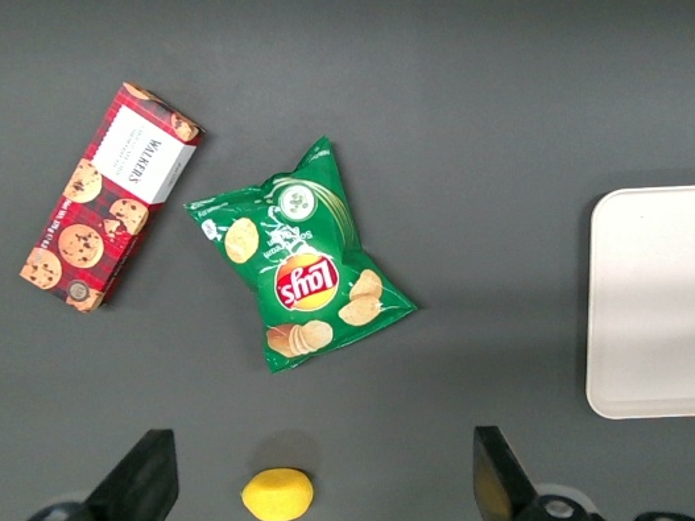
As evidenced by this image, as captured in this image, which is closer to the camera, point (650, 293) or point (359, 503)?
point (650, 293)

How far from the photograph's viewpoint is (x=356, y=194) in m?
0.535

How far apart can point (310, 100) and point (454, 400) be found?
36.1cm

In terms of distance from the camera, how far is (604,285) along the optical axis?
54.1 cm

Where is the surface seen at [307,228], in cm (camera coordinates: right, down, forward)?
(-3.8, -3.0, 49.6)

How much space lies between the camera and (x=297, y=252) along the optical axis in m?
0.500

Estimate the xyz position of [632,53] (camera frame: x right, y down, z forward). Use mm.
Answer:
(286, -208, 506)

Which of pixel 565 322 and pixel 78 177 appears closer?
pixel 78 177

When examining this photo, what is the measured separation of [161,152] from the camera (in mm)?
492

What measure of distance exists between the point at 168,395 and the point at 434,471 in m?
0.318

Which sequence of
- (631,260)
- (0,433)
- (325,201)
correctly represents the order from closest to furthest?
(325,201), (631,260), (0,433)

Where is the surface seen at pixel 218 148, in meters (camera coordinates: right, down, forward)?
(-0.133, -0.115, 0.530)

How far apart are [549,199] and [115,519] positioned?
1.679ft

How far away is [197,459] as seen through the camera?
0.595 meters

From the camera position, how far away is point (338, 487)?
23.43 inches

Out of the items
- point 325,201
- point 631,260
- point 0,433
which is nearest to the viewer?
point 325,201

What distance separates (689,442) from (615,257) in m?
0.245

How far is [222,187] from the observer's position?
0.538m

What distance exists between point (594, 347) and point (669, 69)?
0.978 feet

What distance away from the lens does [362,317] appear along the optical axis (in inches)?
20.60

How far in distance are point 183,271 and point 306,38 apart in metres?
0.273

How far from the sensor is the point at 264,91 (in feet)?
1.703

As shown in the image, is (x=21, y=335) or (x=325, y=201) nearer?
(x=325, y=201)
